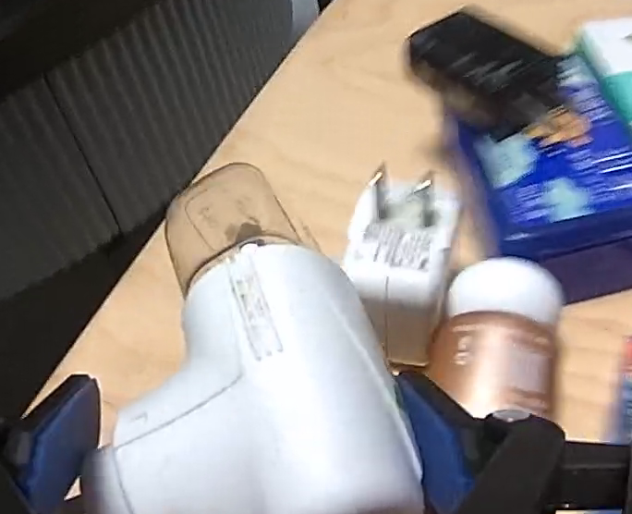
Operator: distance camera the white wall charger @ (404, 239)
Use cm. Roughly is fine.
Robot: 18 cm.
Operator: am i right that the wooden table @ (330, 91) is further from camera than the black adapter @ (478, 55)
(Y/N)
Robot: Y.
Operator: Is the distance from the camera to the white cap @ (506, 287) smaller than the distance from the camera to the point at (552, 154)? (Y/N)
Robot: Y.
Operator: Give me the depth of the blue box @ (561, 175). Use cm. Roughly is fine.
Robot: 20 cm.
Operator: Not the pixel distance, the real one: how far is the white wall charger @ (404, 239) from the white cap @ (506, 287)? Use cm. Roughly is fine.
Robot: 3 cm.
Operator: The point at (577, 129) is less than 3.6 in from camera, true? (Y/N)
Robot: N.
